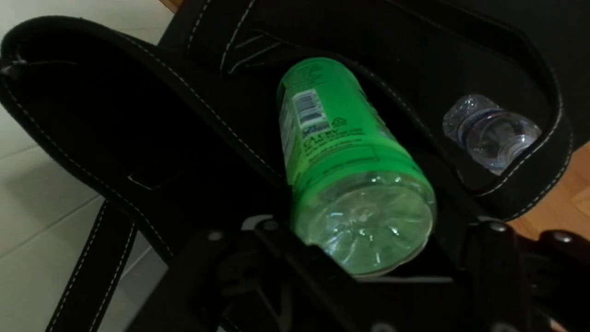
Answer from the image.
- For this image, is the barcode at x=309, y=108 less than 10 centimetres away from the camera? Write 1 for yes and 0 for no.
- 0
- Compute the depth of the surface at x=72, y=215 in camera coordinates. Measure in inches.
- 13.7 inches
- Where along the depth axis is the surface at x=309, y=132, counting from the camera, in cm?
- 17.2 centimetres
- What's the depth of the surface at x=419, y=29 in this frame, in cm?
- 43.8 centimetres
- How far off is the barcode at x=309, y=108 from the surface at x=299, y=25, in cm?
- 32.0 centimetres
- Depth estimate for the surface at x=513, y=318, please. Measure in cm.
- 7.2 centimetres
